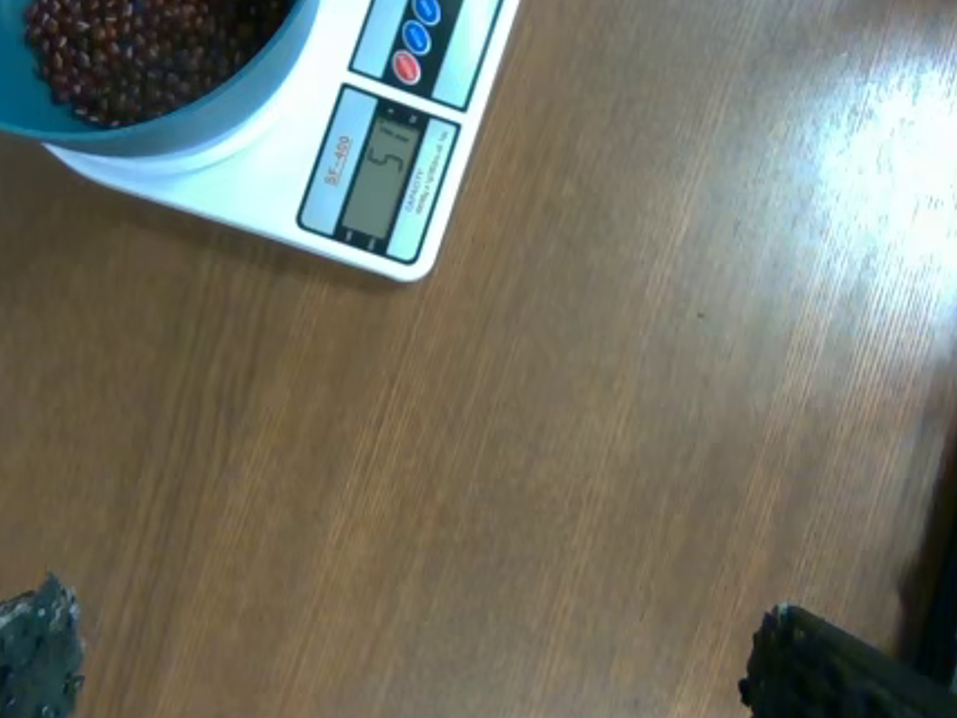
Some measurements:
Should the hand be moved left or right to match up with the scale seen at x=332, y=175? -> left
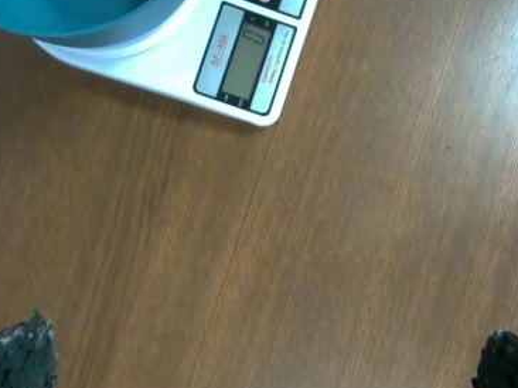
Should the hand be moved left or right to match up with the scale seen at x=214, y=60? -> left
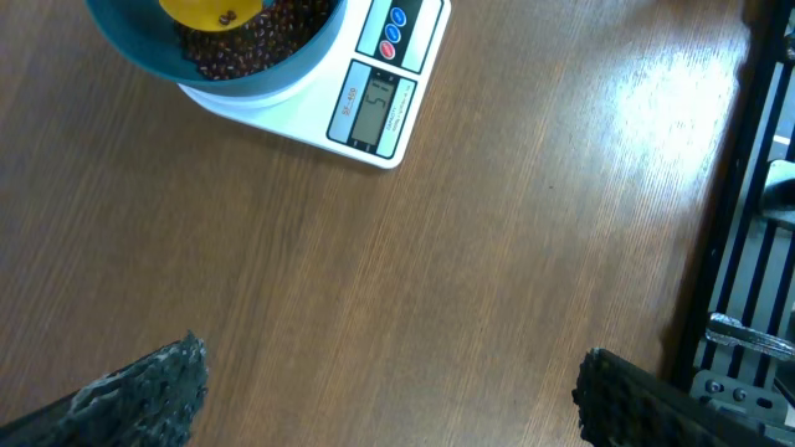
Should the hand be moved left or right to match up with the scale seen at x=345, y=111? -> left
